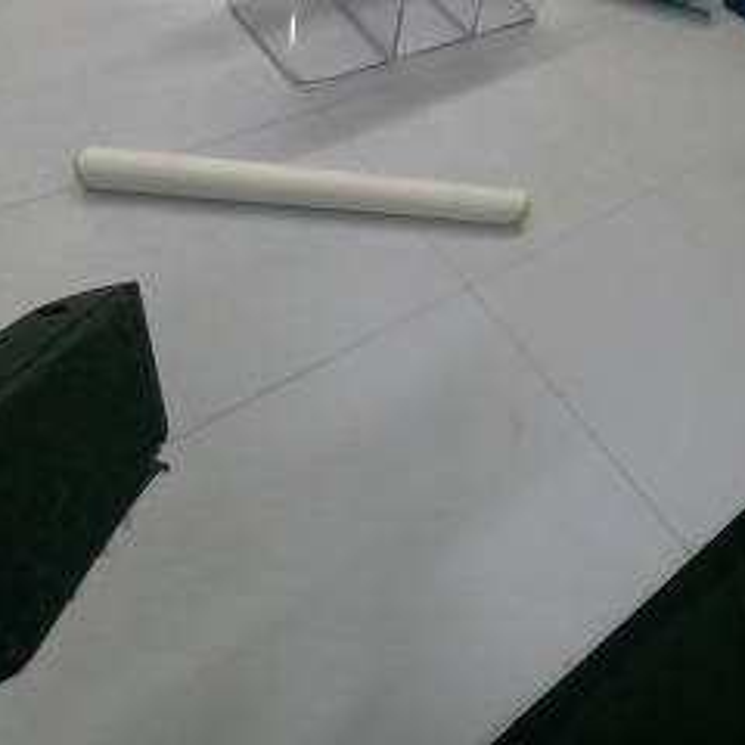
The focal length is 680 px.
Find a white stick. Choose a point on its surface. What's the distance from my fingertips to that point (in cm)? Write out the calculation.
Where the fingertips would meet: at (477, 343), depth ≈ 10.8 cm
White stick: at (138, 172), depth ≈ 20.7 cm
Forward = object depth - fingertip depth = 20.7 - 10.8 = 9.9 cm
Right of the fingertips ≈ -10.0 cm
Down from the fingertips ≈ -5.7 cm
Total distance = √(forward² + right² + down²) = √(9.9² + (-10.0)² + (-5.7)²) = 15.2 cm
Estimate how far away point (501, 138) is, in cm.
26.3
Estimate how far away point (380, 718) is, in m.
0.156
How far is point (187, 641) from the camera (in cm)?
15.6
